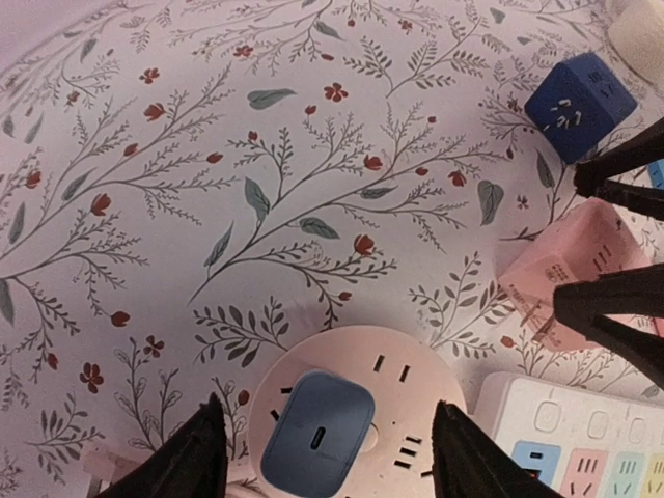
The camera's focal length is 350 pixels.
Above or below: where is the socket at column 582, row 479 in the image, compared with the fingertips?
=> below
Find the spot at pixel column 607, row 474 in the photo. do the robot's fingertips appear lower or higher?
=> higher
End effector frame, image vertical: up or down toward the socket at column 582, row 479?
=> down
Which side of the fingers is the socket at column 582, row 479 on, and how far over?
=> right 14.0cm
